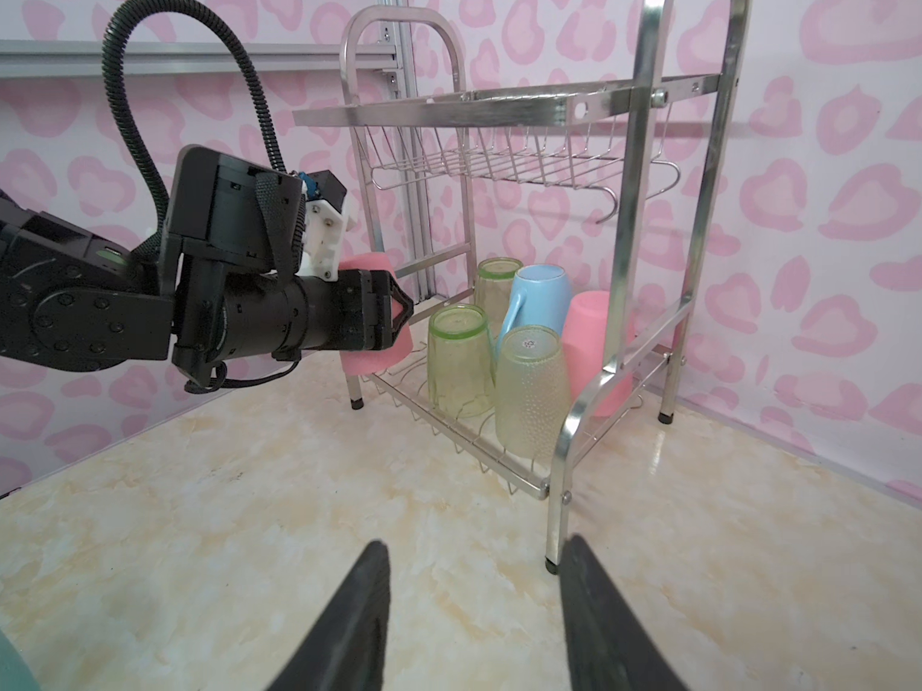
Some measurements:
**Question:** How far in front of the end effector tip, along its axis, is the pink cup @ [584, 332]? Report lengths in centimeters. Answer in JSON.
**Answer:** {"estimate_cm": 28.2}

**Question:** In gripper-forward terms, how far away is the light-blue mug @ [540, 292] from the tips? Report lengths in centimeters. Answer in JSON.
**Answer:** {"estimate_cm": 35.5}

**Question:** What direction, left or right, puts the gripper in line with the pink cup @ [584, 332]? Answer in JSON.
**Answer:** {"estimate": "right"}

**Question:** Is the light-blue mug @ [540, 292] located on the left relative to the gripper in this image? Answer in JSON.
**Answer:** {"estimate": false}

